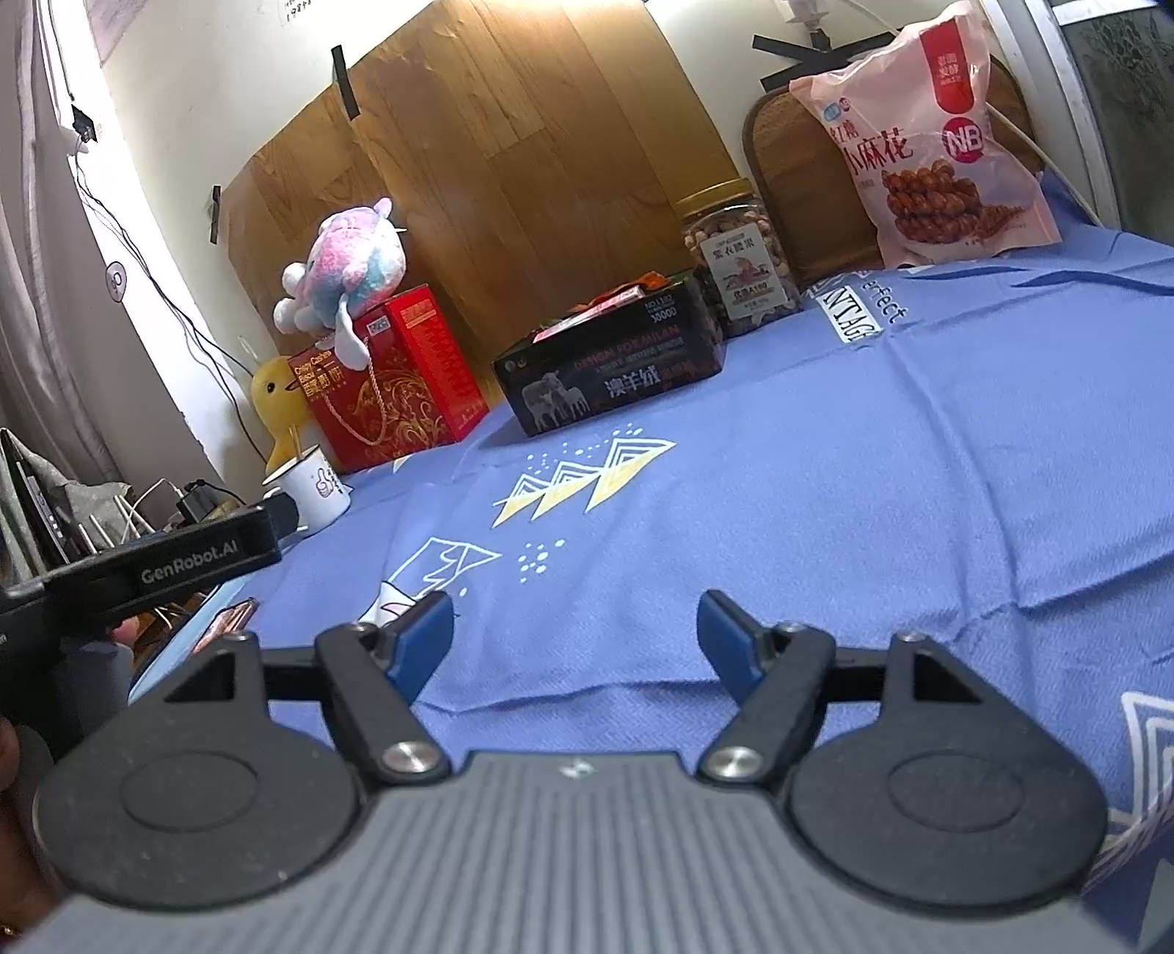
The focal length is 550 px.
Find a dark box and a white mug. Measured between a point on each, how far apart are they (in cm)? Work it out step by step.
Dark box: pixel (577, 369), depth ≈ 48.7 cm
White mug: pixel (307, 478), depth ≈ 58.8 cm
Difference across the image ≈ 33.0 cm
Depth difference = 58.8 − 48.7 = 10.1 cm
Straight-line distance = √(difference across the image² + depth difference²) = √(33.0² + 10.1²) = 34.5 cm
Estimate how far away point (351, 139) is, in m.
0.61
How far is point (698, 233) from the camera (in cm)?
50.4
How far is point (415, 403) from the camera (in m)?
0.65
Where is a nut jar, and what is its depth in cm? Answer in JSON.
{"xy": [731, 240], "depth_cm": 49.1}
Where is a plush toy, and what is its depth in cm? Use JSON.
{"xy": [352, 269], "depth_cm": 56.5}
